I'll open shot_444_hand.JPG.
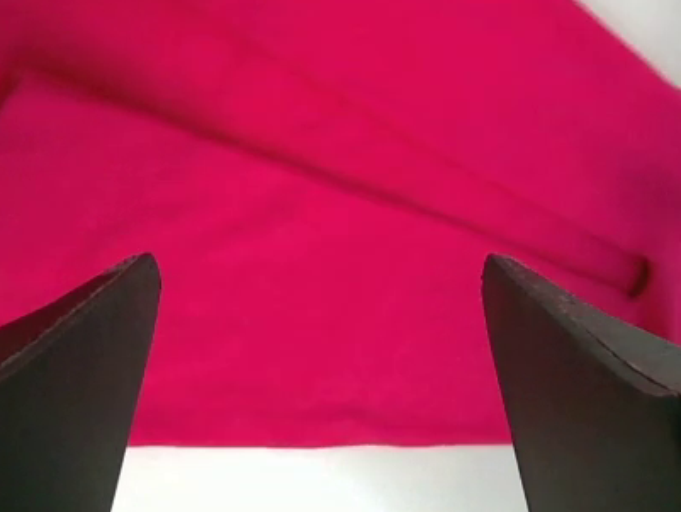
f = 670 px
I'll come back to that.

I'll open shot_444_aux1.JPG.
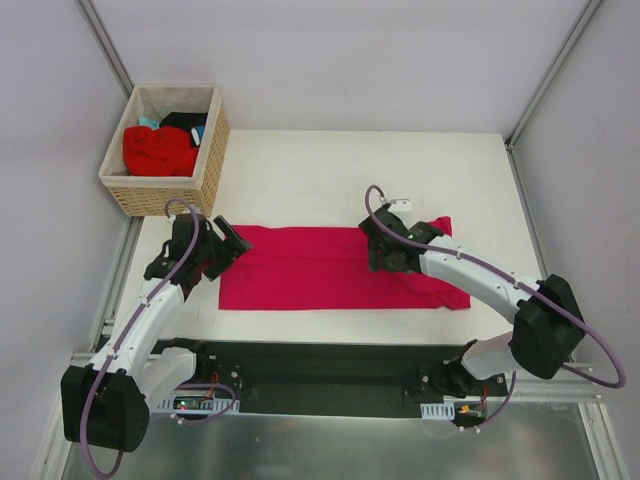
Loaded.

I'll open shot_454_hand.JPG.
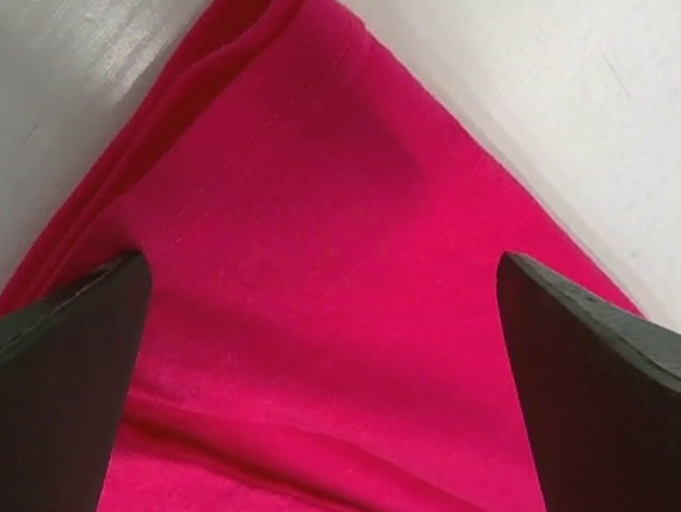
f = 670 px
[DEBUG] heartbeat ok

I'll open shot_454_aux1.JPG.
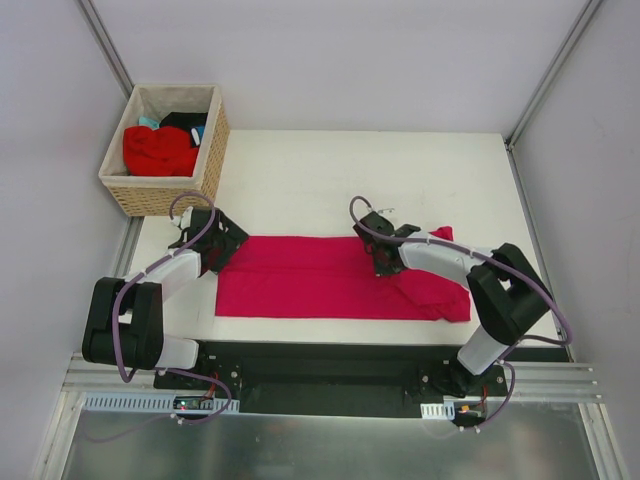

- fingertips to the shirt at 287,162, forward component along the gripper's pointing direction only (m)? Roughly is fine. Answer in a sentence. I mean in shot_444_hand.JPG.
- Depth-wise, along the approach, the shirt at 287,162 lies in front of the fingers by 0.08 m.
